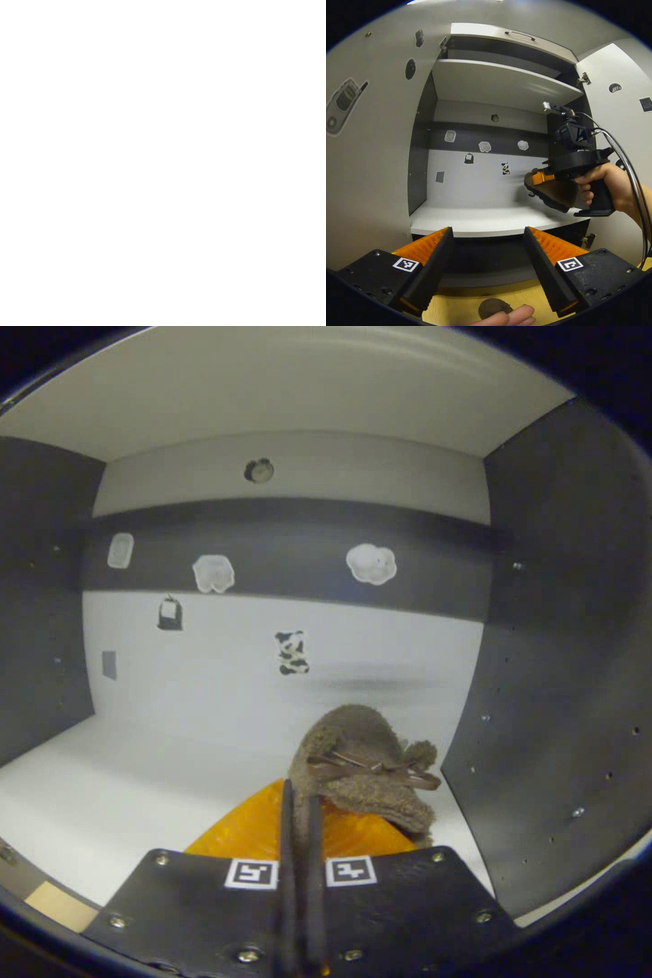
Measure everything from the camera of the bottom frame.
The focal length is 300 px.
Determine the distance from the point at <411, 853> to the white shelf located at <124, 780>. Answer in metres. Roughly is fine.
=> 0.29 m
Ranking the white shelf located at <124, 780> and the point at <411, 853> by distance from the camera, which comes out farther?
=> the white shelf located at <124, 780>
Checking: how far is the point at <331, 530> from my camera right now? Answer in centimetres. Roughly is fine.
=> 26 cm
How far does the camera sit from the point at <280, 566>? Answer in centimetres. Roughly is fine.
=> 27 cm
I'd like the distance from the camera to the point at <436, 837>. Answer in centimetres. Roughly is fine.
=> 20 cm
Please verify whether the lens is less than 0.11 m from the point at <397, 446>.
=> no
